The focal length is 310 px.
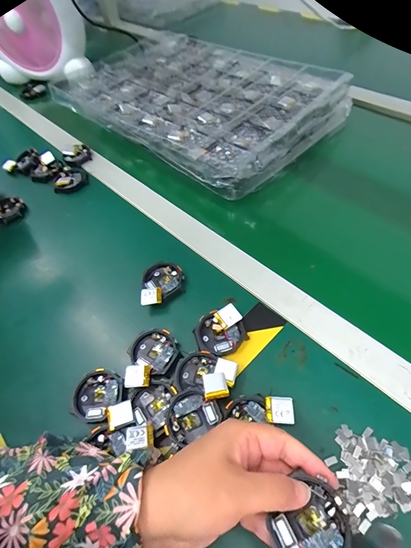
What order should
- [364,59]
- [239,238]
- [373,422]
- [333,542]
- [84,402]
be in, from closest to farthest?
[333,542] → [373,422] → [84,402] → [239,238] → [364,59]

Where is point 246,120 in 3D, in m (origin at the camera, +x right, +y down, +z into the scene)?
(0.065, -0.241, 0.487)

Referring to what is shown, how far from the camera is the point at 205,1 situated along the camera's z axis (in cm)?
112.7

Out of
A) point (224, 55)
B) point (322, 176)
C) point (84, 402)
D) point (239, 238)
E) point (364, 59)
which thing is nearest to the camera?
point (84, 402)

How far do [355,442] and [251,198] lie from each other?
1.270 ft

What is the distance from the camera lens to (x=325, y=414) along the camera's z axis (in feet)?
0.931

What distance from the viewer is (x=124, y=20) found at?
1.155 meters

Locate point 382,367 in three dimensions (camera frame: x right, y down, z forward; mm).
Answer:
(169, 89, 298)

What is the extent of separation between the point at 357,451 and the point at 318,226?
1.401 ft

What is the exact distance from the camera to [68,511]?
0.643 feet

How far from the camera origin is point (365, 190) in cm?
61.8

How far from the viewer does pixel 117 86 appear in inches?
24.86

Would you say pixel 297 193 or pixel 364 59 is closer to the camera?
pixel 297 193

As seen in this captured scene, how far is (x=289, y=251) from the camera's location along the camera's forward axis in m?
0.583

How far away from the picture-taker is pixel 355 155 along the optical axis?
59.5cm

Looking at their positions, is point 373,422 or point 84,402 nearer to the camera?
point 373,422

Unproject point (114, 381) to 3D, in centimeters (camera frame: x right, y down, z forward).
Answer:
(-9.2, 10.9, 31.5)

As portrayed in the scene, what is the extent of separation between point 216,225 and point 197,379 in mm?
305

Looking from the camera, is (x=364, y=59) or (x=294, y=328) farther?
(x=364, y=59)

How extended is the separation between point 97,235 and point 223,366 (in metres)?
0.468

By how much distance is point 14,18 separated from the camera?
30.14 inches

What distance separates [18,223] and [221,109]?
15.34 inches

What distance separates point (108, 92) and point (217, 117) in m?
0.255
